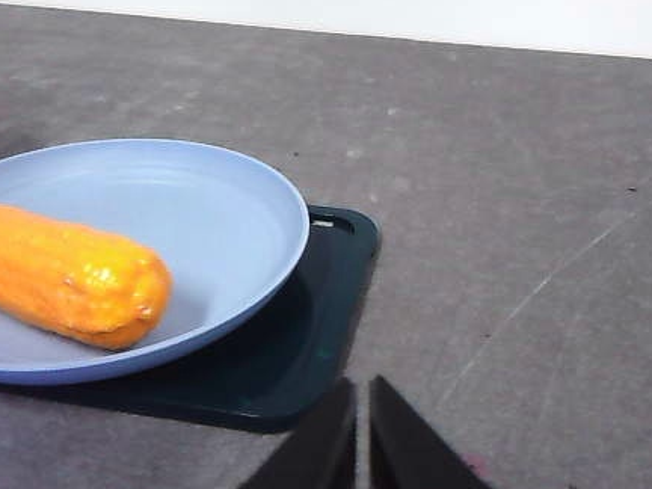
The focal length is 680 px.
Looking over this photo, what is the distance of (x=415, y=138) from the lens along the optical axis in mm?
506

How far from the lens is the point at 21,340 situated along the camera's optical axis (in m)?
0.299

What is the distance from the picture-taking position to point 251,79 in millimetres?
605

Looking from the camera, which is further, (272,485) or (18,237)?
(18,237)

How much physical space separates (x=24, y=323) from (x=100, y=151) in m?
0.141

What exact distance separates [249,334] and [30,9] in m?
0.634

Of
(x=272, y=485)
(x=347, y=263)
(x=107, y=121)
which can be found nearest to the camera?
(x=272, y=485)

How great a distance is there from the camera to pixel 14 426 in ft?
0.896

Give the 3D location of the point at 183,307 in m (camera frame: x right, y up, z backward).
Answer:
(-0.067, -0.029, -0.324)

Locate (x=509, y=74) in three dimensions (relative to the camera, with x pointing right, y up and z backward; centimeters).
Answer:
(17.2, 15.9, -62.7)

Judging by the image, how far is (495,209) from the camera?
41.7 cm

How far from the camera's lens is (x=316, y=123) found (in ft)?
1.726

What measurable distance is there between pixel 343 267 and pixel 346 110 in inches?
8.94

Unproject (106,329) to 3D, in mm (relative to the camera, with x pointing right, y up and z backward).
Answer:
(-85, -33, -269)

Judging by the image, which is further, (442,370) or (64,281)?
(442,370)

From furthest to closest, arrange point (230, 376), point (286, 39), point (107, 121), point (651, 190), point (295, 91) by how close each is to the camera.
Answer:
point (286, 39) > point (295, 91) > point (107, 121) > point (651, 190) > point (230, 376)

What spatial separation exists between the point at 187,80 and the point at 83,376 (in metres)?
0.391

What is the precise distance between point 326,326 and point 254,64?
39.3 centimetres

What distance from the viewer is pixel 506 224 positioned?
40.3cm

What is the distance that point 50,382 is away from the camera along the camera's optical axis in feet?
0.856

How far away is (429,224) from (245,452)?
19.2cm

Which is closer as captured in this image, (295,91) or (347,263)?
(347,263)

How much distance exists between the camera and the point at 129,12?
2.524 feet
